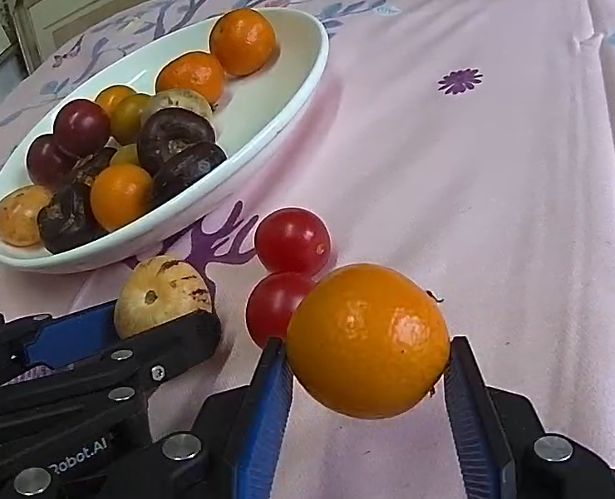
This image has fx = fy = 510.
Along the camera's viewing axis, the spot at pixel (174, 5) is 55 cm out.
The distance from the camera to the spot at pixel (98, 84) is 39 cm.
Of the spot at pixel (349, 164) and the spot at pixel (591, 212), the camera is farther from the spot at pixel (349, 164).
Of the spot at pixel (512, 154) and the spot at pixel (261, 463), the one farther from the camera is the spot at pixel (512, 154).
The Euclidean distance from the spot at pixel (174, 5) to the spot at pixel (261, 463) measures 59 cm.
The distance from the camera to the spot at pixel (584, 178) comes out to 19 cm.
